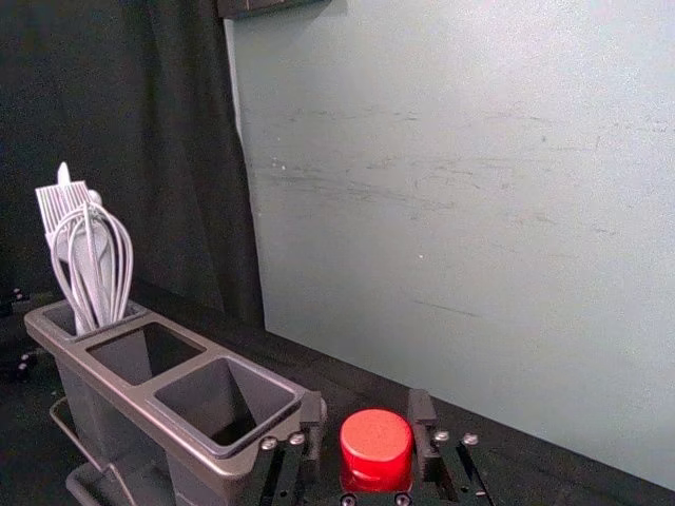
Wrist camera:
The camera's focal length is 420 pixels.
Query: Out of the spot at (658,211) and the spot at (422,26), which one is the farther away? Return JSON.
Result: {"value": "spot at (422,26)"}
Query: How far is the spot at (30,202) from me, looking through this camera, in cm? Return JSON.
Result: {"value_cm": 72.7}
Query: Let me check the distance from the spot at (267,453) to the spot at (611,468). Give it in cm. Return JSON.
Result: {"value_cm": 35.7}
Query: Depth order question: does the spot at (583,105) come after the spot at (611,468) going away from the camera? Return JSON.
Result: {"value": true}
Query: Which is closer to the camera if you compare the spot at (267,453) and the spot at (254,361)? Return JSON.
Result: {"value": "spot at (267,453)"}
Query: Distance from the spot at (422,26) to the spot at (254,361), in cm? Return JSON.
Result: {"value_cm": 53.8}
Query: Based on this photo, what's the distance between the spot at (30,202) and the spot at (658,211), in cm? Return JSON.
Result: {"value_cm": 96.7}
